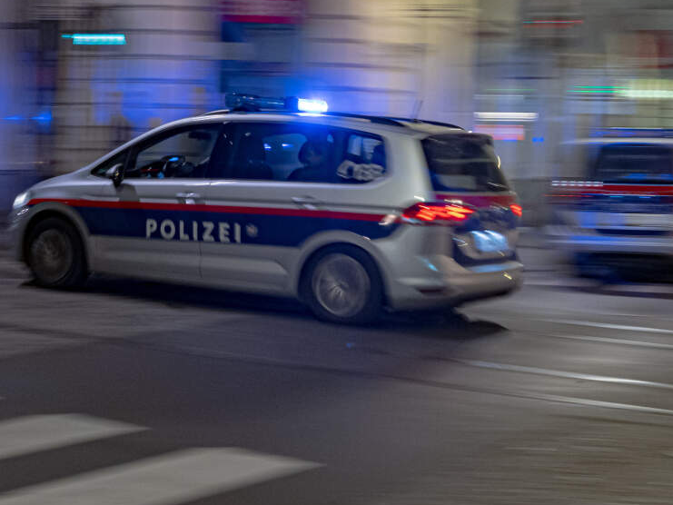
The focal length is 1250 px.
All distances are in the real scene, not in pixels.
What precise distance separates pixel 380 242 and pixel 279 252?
940 mm

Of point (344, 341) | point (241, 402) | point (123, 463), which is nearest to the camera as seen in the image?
point (123, 463)

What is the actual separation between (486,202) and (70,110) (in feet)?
44.1

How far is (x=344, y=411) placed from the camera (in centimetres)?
695

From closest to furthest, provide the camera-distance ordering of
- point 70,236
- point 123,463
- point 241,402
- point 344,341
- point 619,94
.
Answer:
point 123,463, point 241,402, point 344,341, point 70,236, point 619,94

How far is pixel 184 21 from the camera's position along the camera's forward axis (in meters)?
20.7

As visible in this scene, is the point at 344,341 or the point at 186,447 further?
the point at 344,341

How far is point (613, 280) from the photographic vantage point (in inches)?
563

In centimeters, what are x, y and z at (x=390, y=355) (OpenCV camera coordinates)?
(38, 72, 874)

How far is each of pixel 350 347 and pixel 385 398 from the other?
1.69 metres

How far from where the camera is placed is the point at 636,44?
1208 inches

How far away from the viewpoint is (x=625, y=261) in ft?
46.4

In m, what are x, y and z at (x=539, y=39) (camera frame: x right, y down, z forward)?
(3.76, -3.95, 23.18)

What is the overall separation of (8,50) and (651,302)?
45.0ft

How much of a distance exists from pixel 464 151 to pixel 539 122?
15.3 meters

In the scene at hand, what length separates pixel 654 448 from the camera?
20.6ft

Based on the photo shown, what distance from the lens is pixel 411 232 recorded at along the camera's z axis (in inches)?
372

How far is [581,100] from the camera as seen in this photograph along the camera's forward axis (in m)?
28.5

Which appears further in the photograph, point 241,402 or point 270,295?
point 270,295

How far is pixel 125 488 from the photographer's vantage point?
5315 mm

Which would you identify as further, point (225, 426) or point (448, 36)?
point (448, 36)

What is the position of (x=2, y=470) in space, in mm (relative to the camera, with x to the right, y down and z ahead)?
(-1479, 962, 5531)

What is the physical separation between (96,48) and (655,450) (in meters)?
16.6
